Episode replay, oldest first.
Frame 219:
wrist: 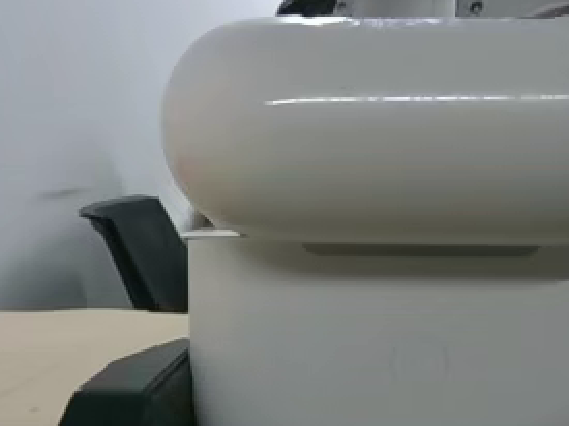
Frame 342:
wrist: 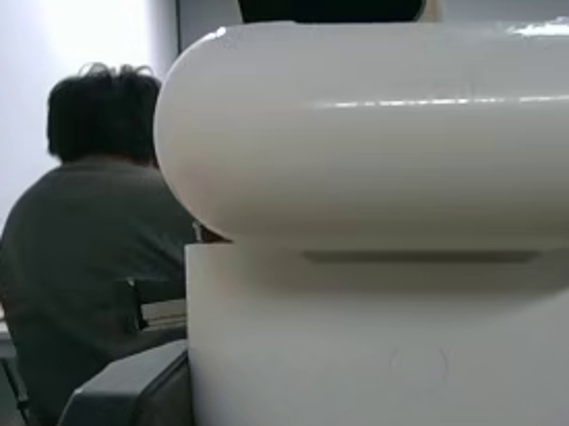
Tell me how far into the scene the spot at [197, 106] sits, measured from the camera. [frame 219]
Its depth is about 7.9 centimetres.
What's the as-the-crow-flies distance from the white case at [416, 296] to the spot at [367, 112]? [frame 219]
My estimate is 1.9 centimetres.
